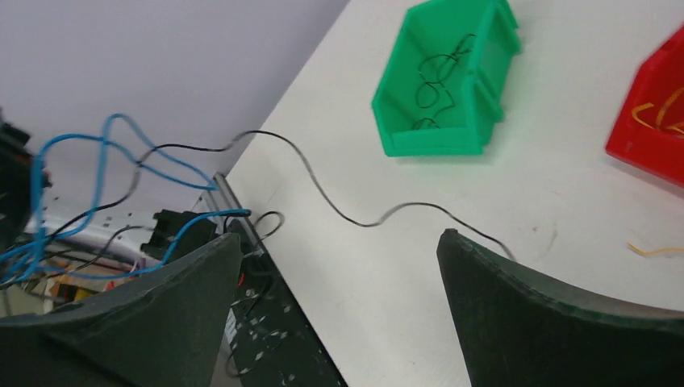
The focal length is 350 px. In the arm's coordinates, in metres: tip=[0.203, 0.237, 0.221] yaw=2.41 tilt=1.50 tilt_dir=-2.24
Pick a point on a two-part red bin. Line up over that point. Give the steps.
Two-part red bin: pixel (647, 136)
Spot straight below the gripper: (510, 327)
Offset right in the image ≈ 0.133 m
Offset up in the image ≈ 0.095 m
Image right, in the arm's axes = (cos(yaw), sin(yaw)) = (cos(2.41), sin(2.41)) = (-0.744, 0.668)
Image up, in the arm's axes = (-sin(yaw), cos(yaw)) = (-0.668, -0.744)
Move = offset right × image right + offset up × image up = 0.133 × (-0.744, 0.668) + 0.095 × (-0.668, -0.744) = (-0.162, 0.018) m
Goal = tip + move = (0.203, 0.237) + (-0.162, 0.018) = (0.041, 0.255) m
Distance to move = √((-0.162)² + 0.018²) = 0.163 m
Lined up before moving (within 0.02 m)? 0.163 ≥ 0.02, so no
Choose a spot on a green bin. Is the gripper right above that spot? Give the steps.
Green bin: pixel (438, 112)
Spot straight below the gripper: (510, 327)
Offset right in the image ≈ -0.014 m
Offset up in the image ≈ 0.251 m
Image right, in the arm's axes = (cos(yaw), sin(yaw)) = (cos(2.41), sin(2.41)) = (-0.744, 0.668)
Image up, in the arm's axes = (-sin(yaw), cos(yaw)) = (-0.668, -0.744)
Move = offset right × image right + offset up × image up = -0.014 × (-0.744, 0.668) + 0.251 × (-0.668, -0.744) = (-0.157, -0.196) m
Goal = tip + move = (0.203, 0.237) + (-0.157, -0.196) = (0.046, 0.041) m
Distance to move = √((-0.157)² + (-0.196)²) = 0.251 m
Lined up (within 0.02 m)? 0.251 ≥ 0.02, so no
